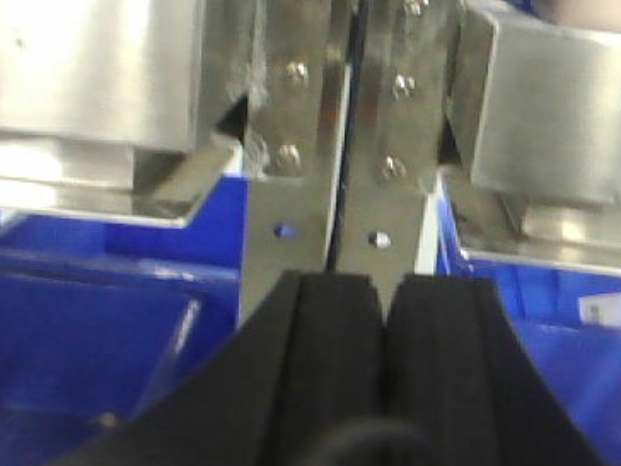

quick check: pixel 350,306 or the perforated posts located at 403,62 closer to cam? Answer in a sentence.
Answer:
Pixel 350,306 is closer.
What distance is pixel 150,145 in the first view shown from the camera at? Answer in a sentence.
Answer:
That's 32.2 centimeters.
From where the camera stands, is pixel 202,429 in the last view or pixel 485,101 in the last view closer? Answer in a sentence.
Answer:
It looks like pixel 202,429 in the last view is nearer.
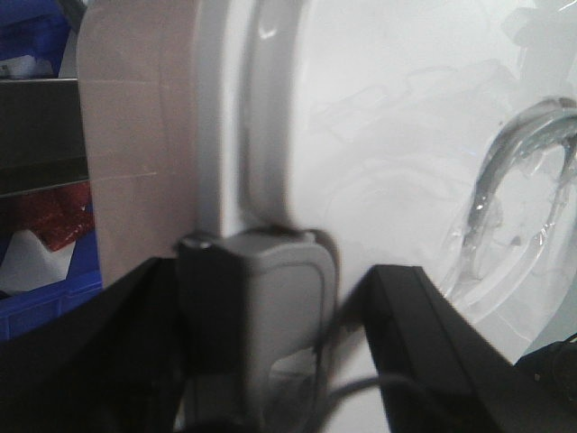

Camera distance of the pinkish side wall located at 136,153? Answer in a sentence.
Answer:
That's 10.3 centimeters.
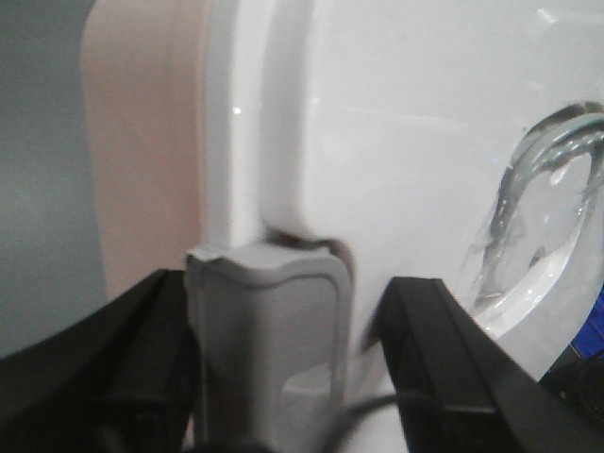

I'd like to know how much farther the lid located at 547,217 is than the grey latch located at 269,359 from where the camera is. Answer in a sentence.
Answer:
My estimate is 9.5 centimeters.
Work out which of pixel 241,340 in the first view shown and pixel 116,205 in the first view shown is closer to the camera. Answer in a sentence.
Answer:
Pixel 241,340 in the first view shown is in front.
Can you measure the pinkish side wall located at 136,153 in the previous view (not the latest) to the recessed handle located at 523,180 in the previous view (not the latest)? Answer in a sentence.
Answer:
It comes to 13.8 centimeters.
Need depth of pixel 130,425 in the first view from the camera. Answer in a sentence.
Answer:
The camera is 8.0 centimeters from pixel 130,425 in the first view.
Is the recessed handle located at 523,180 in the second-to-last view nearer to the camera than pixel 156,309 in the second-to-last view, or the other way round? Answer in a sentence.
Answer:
Pixel 156,309 in the second-to-last view is nearer the lens.
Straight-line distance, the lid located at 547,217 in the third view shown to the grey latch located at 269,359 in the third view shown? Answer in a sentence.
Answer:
It's about 14.4 centimeters.
